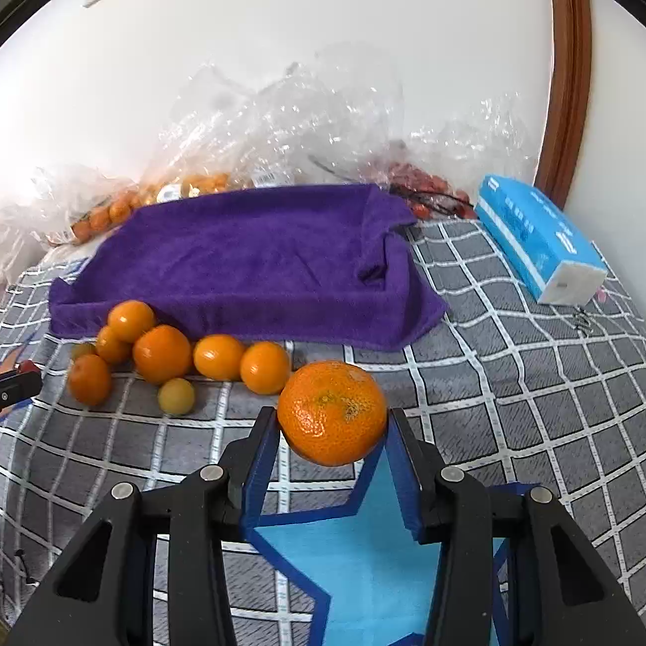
Would the claim 'the blue tissue pack at (559,265) sits to the left of the large orange at (332,407) from the camera's view' be accurate?

no

In a swap of the blue tissue pack at (559,265) and the large orange at (332,407), is the large orange at (332,407)'s trip across the image toward the left or right?

right

Using a heat-style depth colormap where near is light and far is dark, would the large orange at (332,407) or the blue tissue pack at (559,265) be the darker patch? Answer the large orange at (332,407) or the blue tissue pack at (559,265).

the blue tissue pack

If a horizontal line sweeps up the photo from its bottom edge, which would it touch first, the large orange at (332,407) or the blue tissue pack at (559,265)?

the large orange

A rangefinder aimed at the blue tissue pack at (559,265) accidentally measured the large orange at (332,407) instead. Is the resulting reading for the blue tissue pack at (559,265) too high or too low?

too low

